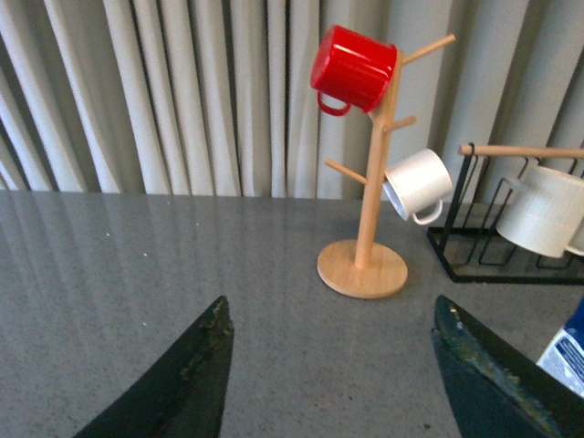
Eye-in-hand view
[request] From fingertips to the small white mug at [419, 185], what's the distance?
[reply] 0.374 m.
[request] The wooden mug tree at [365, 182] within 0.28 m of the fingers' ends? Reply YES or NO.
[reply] NO.
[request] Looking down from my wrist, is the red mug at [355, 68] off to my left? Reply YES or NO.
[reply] NO.
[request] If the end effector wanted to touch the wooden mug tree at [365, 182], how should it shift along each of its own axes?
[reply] Right: 0.082 m; down: 0.111 m; forward: 0.339 m.
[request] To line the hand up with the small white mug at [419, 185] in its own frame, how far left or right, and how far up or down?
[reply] Right: 0.145 m; down: 0.109 m.
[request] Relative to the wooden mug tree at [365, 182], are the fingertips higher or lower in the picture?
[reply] Lower.
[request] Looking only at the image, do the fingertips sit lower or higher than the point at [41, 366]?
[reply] Higher.
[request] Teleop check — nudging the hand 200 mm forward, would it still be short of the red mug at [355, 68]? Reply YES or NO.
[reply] YES.
